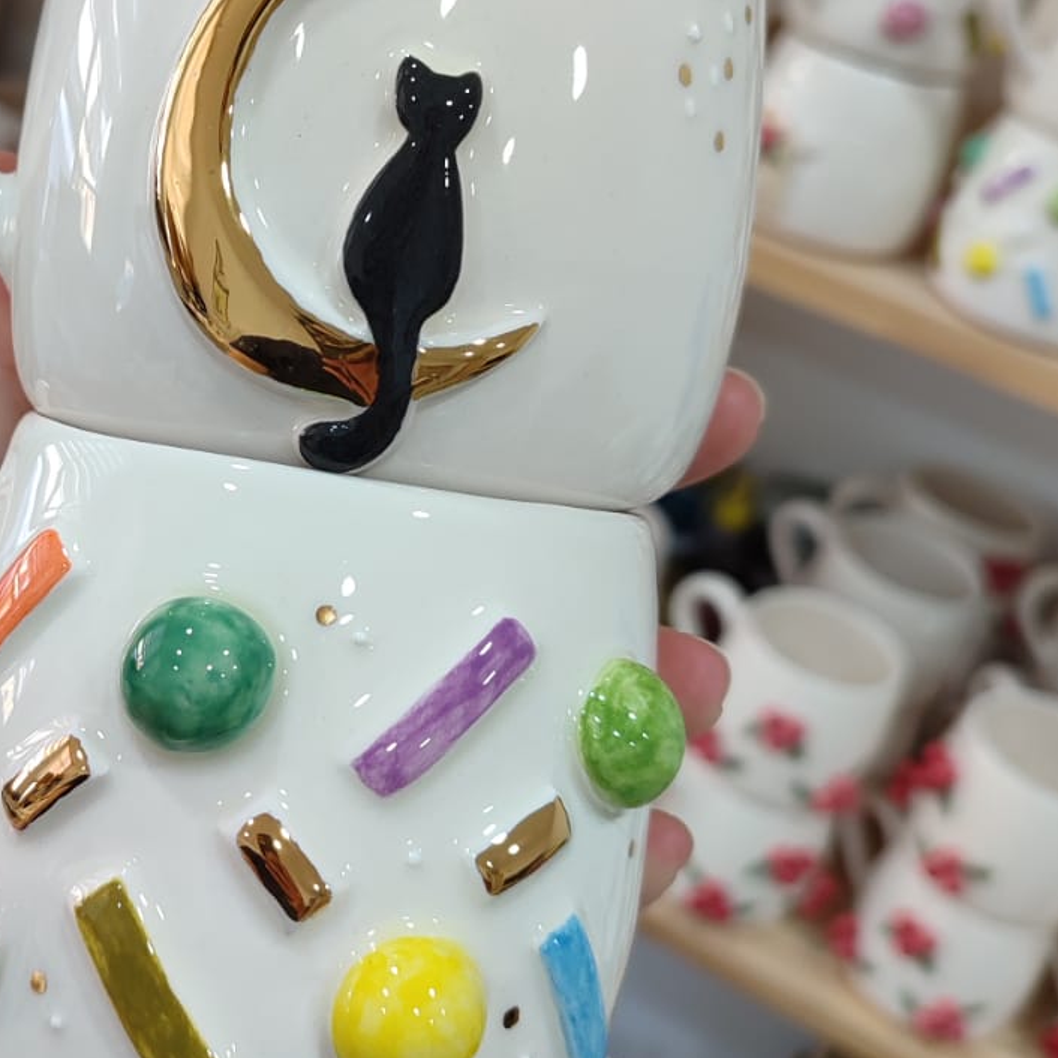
Query: Determine the physical width of the black cat figure seen at (x=400, y=255). Answer in a sentence.
Result: Edge to edge, the black cat figure seen at (x=400, y=255) spans 0.014 meters.
Query: how big is the black cat figure seen at (x=400, y=255) lengthwise
Answer in a sentence.
Result: The true length of the black cat figure seen at (x=400, y=255), not its pixel size, is 0.048 meters.
